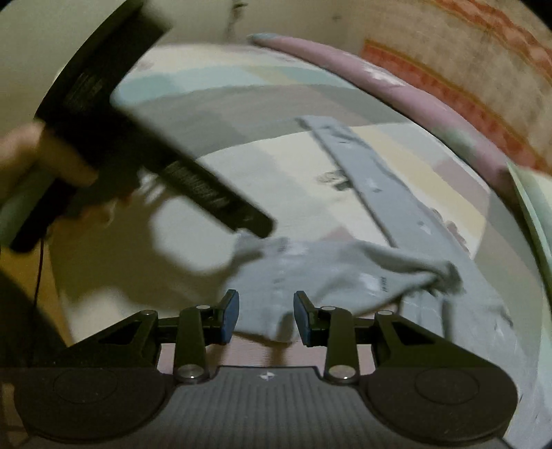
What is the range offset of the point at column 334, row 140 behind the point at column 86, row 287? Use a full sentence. The difference in camera distance, the point at column 334, row 140 minus the point at column 86, row 287, is 9.4 inches.
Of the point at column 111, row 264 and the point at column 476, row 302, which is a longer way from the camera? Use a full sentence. Ranking the point at column 111, row 264 and the point at column 476, row 302 by depth, the farther comes out as the point at column 476, row 302.
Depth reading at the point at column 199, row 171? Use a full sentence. From where the picture was taken, the point at column 199, row 171 is about 4.8 inches away.
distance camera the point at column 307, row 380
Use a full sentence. From the viewpoint of this photo, the point at column 307, row 380 is 2.2 inches away.
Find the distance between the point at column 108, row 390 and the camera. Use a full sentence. From where the picture was taken, the point at column 108, row 390 is about 1.7 inches away.
